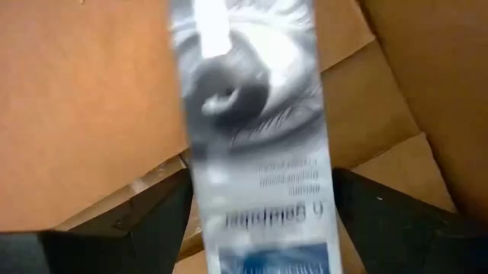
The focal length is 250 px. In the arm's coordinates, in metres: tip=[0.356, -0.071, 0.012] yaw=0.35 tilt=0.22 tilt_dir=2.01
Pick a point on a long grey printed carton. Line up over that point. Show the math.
Long grey printed carton: at (252, 114)
Where the gripper would land: (266, 179)
Error right in the picture ~ -0.007 m
Error up in the picture ~ 0.030 m
Picture right, in the arm's axes = (cos(yaw), sin(yaw)) = (cos(0.35), sin(0.35)) = (0.939, 0.343)
Picture up, in the arm's axes = (-sin(yaw), cos(yaw)) = (-0.343, 0.939)
Move = error right * picture right + error up * picture up = -0.007 * (0.939, 0.343) + 0.030 * (-0.343, 0.939) = (-0.017, 0.026) m
Goal = tip + move = (0.356, -0.071) + (-0.017, 0.026) = (0.339, -0.045) m
Distance to move = sqrt((-0.017)**2 + 0.026**2) = 0.031 m
Already lined up (within 0.02 m)? 0.031 >= 0.02, so no
